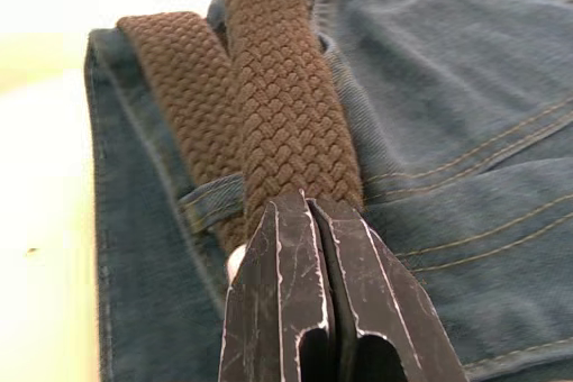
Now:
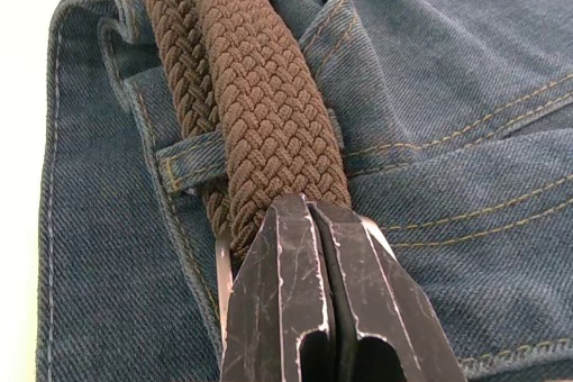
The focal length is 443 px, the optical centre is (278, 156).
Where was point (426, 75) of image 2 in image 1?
[418, 116]
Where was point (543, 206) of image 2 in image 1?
[524, 232]
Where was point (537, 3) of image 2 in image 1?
[515, 48]
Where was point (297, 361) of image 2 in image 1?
on the gripper
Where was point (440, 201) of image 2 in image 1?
[437, 230]
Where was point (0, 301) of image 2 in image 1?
[59, 334]
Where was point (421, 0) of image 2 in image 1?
[412, 50]
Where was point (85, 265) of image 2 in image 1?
[133, 299]
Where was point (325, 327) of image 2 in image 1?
on the gripper
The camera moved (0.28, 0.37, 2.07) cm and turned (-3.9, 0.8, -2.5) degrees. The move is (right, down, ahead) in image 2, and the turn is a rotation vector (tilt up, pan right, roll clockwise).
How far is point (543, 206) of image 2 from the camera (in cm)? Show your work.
Match in image 1: (524, 232)
Lens distortion: small
With the camera's turn undone = (524, 232) rotated by (3.9, -0.8, 2.5) degrees = (511, 211)
Parallax in x = 511 - 543 = -32 px
Pixels from centre = 511 - 278 = 233 px
Depth = (focal length · move right - pixels from centre · move ahead) / parallax = (443 · 0.28 - 233 · 2.07) / (-32) = (124.04 - 482.31) / (-32) = -358.27 / (-32) = 11.2 cm
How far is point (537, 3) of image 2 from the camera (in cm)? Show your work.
Match in image 1: (515, 48)
Lens distortion: small
With the camera's turn undone = (515, 48) rotated by (3.9, -0.8, 2.5) degrees = (517, 27)
Parallax in y = 27 - 3 = 24 px
Pixels from centre = 27 - 156 = -129 px
Depth = (focal length · move down - pixels from centre · move ahead) / parallax = (443 · 0.37 - (-129) · 2.07) / 24 = (163.91 - (-267.03)) / 24 = 430.94 / 24 = 18.0 cm
